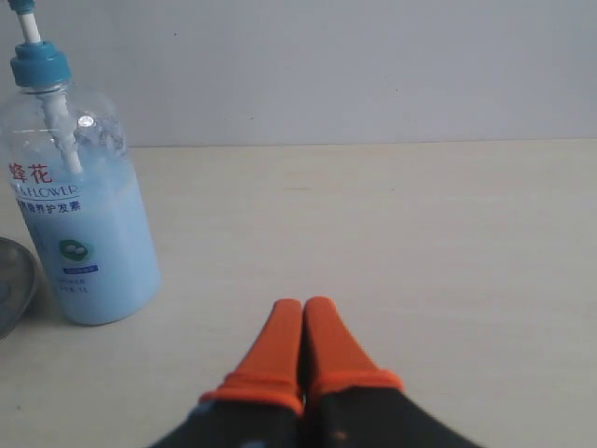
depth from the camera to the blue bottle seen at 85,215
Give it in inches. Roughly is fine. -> About 13 inches.
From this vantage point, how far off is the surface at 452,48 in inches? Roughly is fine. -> About 24 inches.
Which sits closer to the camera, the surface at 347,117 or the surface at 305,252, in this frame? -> The surface at 305,252.
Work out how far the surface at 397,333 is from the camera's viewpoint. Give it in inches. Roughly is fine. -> About 14 inches.
